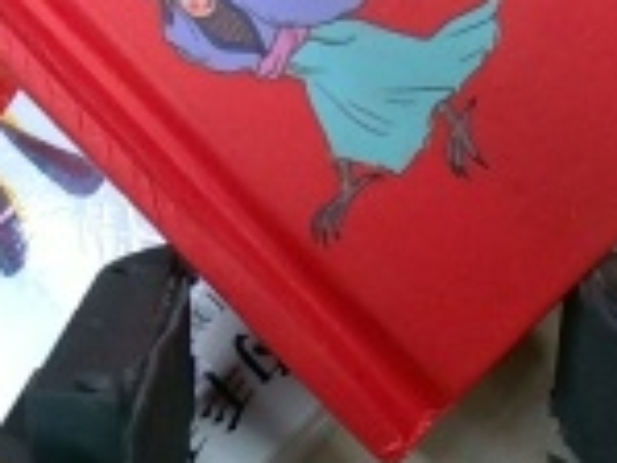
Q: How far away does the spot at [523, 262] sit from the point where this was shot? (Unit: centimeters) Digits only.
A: 8.5
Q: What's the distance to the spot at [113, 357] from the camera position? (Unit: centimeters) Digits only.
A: 7.3
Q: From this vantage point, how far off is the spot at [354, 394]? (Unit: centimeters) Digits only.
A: 8.1
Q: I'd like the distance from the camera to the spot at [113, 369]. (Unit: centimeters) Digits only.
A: 7.1
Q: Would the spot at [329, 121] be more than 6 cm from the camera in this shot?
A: Yes
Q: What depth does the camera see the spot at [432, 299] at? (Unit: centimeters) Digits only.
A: 8.5
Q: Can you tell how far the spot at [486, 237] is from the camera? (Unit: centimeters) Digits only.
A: 8.5
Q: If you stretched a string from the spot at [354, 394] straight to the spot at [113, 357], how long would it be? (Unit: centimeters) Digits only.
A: 2.2
